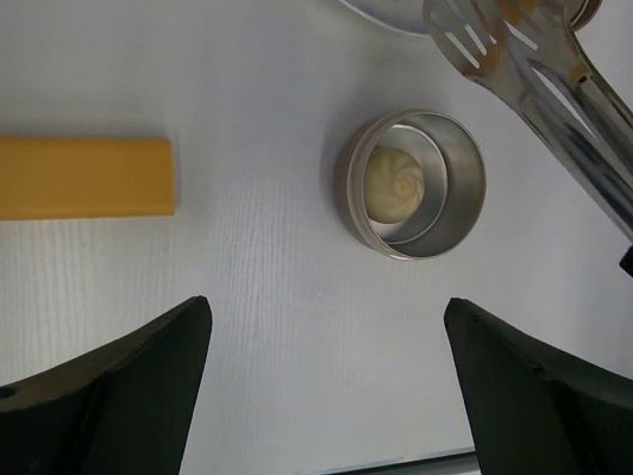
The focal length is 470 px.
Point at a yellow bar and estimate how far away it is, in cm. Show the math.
Location: (8, 179)
Endpoints: (64, 138), (64, 218)
Apparent size = 218 - 138 = 80 px
Real size ≈ 4.9 cm
Distance from the camera = focal length * real size / apparent size = 470 * 4.9 / 80 = 28.8 cm
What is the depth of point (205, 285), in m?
0.35
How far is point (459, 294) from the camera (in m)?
0.44
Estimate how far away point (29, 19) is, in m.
0.28
